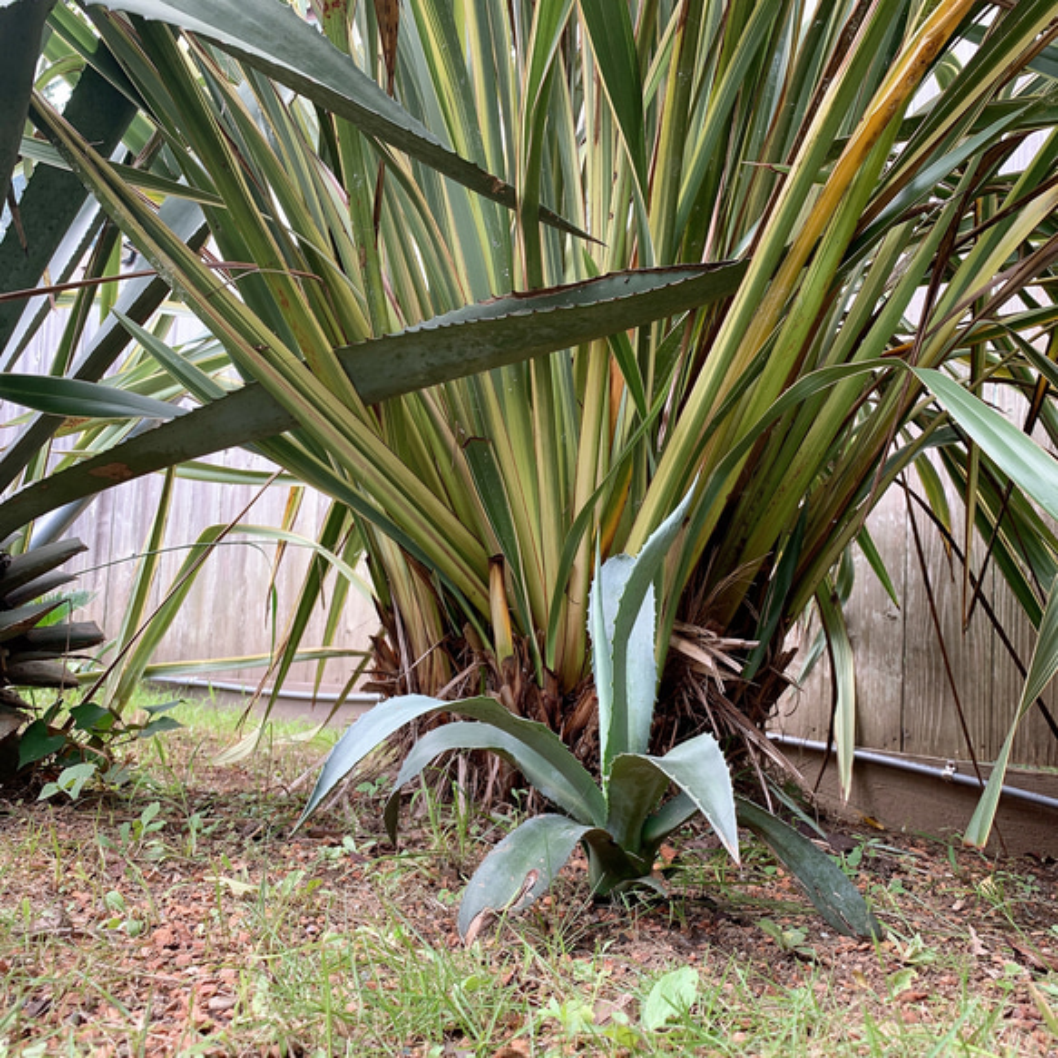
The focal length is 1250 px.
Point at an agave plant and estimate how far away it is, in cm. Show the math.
Pixel: (625, 768)
Edges: (352, 724), (853, 888)
Apparent size = √((853 − 352)² + (888 − 724)²) = 527 px
Physical size ≈ 51.7 cm
Distance from the camera = focal length × physical size ÷ apparent size = 1250 × 51.7 ÷ 527 = 122.6 cm
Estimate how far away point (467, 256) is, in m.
1.536
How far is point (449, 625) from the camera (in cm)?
166.4
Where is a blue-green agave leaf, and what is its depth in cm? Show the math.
Pixel: (472, 710)
Edges: (342, 739), (585, 768)
Apparent size = √((585 − 342)² + (768 − 739)²) = 245 px
Physical size ≈ 23.3 cm
Distance from the camera = focal length × physical size ÷ apparent size = 1250 × 23.3 ÷ 245 = 118.9 cm
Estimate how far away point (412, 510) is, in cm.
143.2
